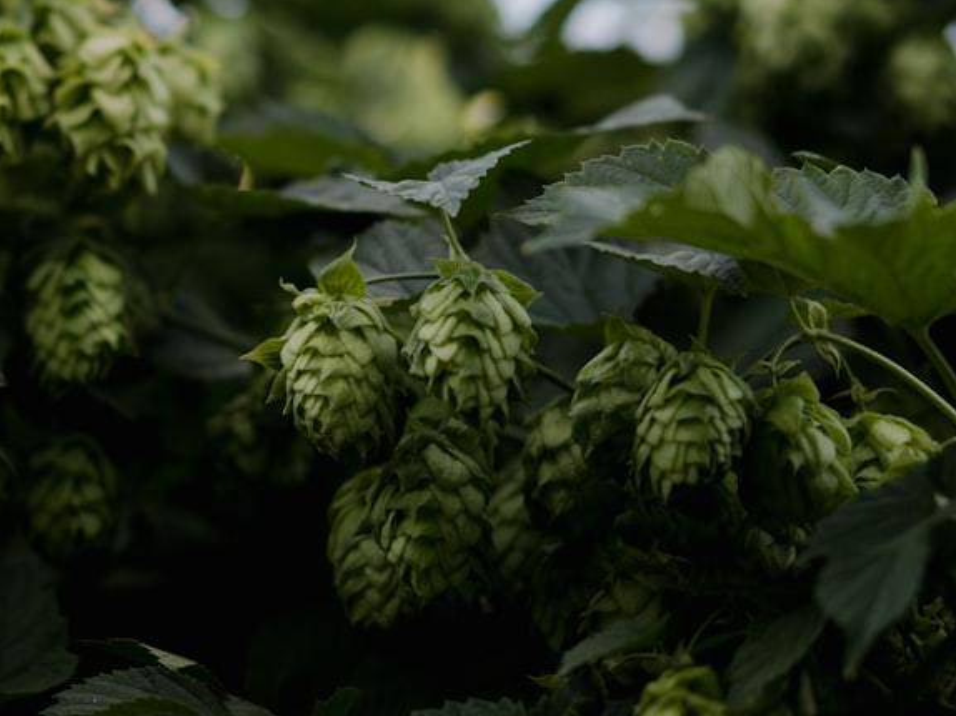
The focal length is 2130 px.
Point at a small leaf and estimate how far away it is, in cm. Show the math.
Location: (445, 180)
Edges: (347, 177), (527, 142)
Apparent size = sqrt((527 - 347)^2 + (177 - 142)^2) = 183 px
True size: about 4.4 cm
Distance = focal length * true size / apparent size = 2130 * 4.4 / 183 = 51.2 cm
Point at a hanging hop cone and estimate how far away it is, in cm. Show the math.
Location: (335, 362)
Edges: (328, 263), (343, 452)
Apparent size = sqrt((343 - 328)^2 + (452 - 263)^2) = 190 px
True size: about 4.4 cm
Distance = focal length * true size / apparent size = 2130 * 4.4 / 190 = 49.3 cm
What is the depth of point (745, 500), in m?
0.475
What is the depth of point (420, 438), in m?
0.507
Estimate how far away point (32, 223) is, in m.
0.596
